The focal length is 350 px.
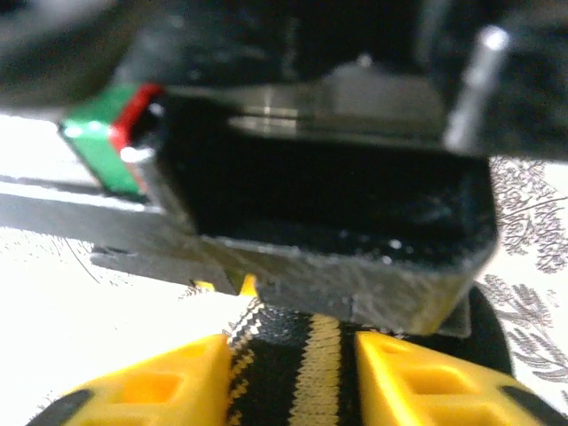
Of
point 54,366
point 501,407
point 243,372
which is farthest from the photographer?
point 54,366

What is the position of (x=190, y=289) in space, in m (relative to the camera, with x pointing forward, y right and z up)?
(0.130, -0.036, -0.029)

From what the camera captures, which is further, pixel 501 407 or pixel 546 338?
pixel 546 338

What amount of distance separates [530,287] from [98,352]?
17.0 centimetres

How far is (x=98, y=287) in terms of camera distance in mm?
128

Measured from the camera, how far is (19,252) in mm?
129

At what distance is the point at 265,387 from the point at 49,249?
10.0cm

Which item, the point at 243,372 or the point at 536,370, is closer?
the point at 243,372

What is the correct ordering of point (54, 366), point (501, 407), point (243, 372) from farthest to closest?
point (54, 366), point (243, 372), point (501, 407)

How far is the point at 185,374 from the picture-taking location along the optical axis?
0.07 metres

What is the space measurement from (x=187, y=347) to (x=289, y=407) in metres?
0.03

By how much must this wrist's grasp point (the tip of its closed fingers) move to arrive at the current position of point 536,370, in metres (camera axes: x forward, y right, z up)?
(0.039, 0.096, -0.025)

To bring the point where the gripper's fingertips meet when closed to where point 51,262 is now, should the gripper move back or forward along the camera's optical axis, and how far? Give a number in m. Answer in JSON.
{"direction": "forward", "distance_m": 0.036}

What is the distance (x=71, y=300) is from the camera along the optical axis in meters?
0.13

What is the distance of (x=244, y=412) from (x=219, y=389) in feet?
0.08

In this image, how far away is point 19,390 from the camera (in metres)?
0.12

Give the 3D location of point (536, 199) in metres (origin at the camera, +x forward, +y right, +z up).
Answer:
(0.155, 0.113, 0.006)

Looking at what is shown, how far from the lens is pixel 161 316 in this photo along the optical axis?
127 mm

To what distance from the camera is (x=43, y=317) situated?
0.12 metres

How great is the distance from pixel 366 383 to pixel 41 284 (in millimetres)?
123

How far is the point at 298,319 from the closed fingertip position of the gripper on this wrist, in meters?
0.007

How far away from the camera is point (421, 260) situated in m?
0.04

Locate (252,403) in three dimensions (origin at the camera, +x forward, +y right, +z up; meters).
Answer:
(0.085, -0.008, -0.047)

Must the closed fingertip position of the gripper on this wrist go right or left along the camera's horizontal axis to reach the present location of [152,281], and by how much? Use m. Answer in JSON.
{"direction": "left", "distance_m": 0.052}

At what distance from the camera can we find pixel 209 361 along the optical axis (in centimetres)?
7.2

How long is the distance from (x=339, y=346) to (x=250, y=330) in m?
0.03
